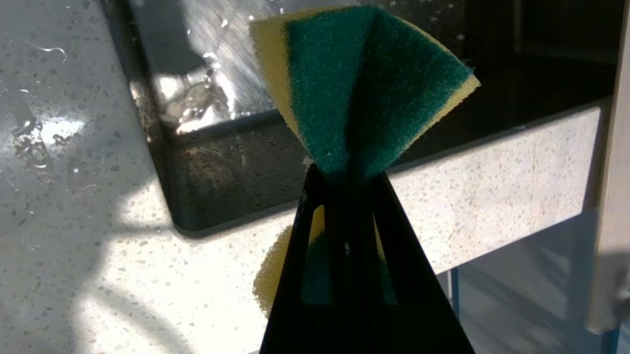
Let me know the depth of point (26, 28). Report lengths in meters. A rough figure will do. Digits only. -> 0.21
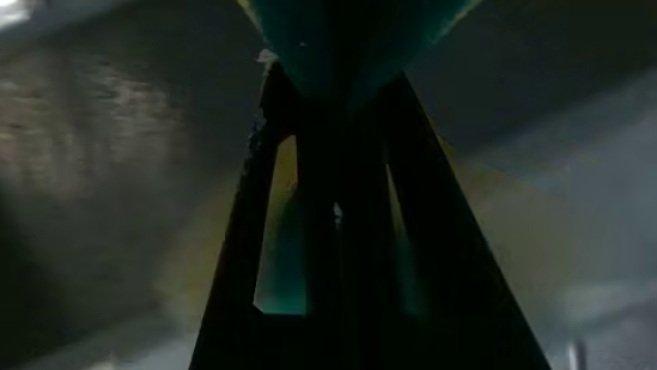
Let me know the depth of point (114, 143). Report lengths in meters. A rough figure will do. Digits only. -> 0.30
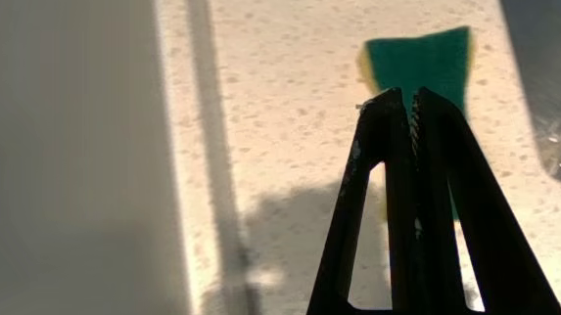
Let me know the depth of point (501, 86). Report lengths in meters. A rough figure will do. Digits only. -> 0.32
